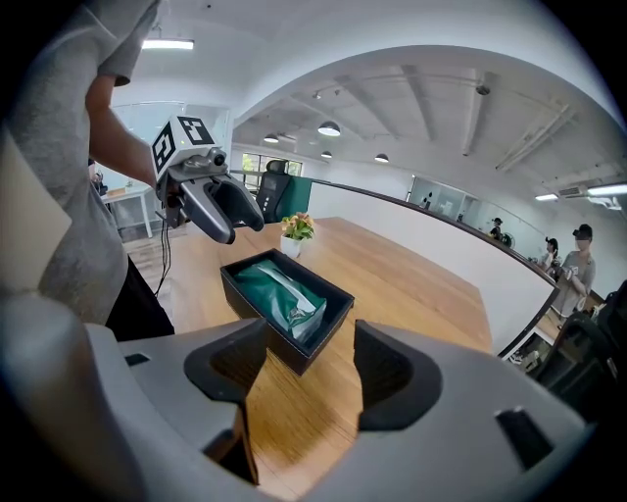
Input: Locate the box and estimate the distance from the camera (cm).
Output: column 258, row 312, 18.6 cm
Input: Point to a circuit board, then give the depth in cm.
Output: This image doesn't seem to have a circuit board in it.
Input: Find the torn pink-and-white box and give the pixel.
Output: I can't spot any torn pink-and-white box.
